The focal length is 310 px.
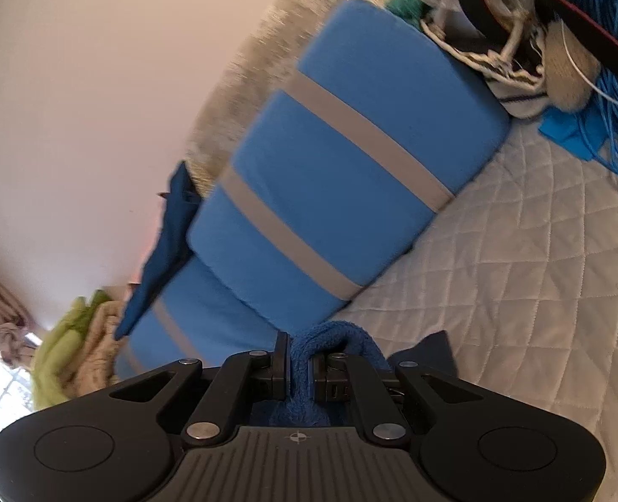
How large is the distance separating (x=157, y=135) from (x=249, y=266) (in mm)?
546

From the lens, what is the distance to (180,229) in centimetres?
63.1

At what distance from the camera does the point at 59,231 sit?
0.971 metres

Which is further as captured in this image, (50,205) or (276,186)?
(50,205)

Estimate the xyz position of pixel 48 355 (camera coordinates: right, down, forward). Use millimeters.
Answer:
(-839, 330, 726)

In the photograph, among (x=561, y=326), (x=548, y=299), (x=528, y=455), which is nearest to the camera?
(x=528, y=455)

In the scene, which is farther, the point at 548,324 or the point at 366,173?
the point at 366,173

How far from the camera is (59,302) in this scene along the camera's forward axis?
115.9cm

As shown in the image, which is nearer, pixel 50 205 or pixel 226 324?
pixel 226 324

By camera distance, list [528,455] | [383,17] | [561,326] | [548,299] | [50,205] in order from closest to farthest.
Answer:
[528,455]
[561,326]
[548,299]
[383,17]
[50,205]

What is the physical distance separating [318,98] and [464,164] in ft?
0.790

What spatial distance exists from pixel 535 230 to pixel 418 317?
0.618 ft

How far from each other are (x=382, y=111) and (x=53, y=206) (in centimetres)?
118.7

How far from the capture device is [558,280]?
23.0 cm

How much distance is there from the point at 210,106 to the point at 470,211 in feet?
1.760

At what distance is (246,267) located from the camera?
1.928 ft

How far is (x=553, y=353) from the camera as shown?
198mm

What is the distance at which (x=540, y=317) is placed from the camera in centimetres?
23.0

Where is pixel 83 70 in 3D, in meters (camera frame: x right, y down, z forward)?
(-0.695, -0.580, 0.684)

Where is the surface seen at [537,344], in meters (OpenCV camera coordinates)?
(0.203, 0.079, 0.218)

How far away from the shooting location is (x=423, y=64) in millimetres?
383

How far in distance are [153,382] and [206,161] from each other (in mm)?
653

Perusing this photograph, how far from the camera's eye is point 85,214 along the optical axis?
937 millimetres
